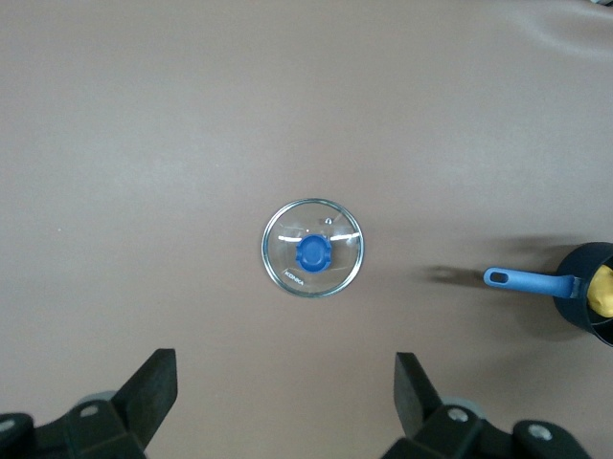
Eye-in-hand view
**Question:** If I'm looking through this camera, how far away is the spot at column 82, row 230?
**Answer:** 0.619 meters.

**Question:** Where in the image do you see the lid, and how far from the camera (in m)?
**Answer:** column 312, row 249, 0.583 meters

